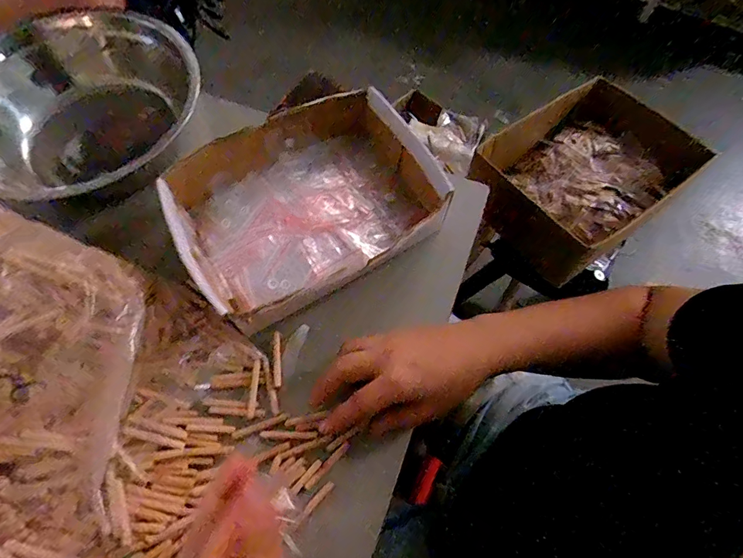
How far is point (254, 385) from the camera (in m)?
0.356
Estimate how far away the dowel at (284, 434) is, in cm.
34.5
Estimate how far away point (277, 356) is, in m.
0.365
